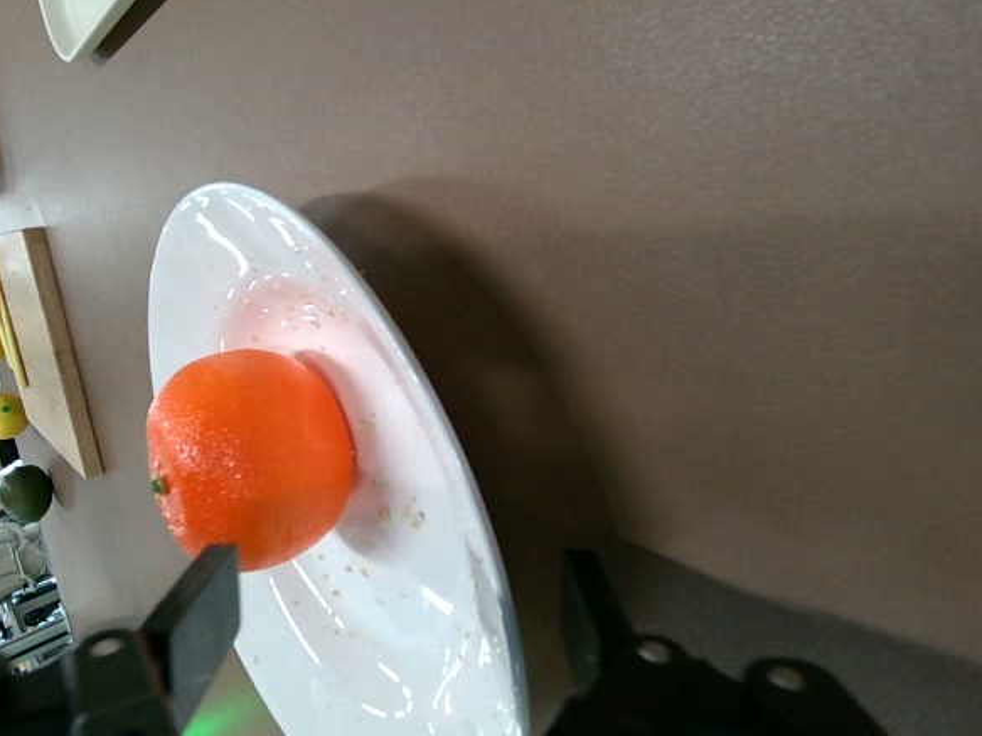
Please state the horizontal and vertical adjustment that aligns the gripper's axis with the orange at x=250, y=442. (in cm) 4.9 centimetres to the left; 2.3 centimetres up
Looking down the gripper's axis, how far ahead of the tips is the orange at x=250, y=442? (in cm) Around 3.7 centimetres
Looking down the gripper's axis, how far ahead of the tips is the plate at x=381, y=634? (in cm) Around 7.5 centimetres
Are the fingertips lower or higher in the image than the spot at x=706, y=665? Higher
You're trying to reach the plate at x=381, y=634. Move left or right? Left
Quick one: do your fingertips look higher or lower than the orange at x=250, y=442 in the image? Lower
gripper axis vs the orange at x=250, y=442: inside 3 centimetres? No
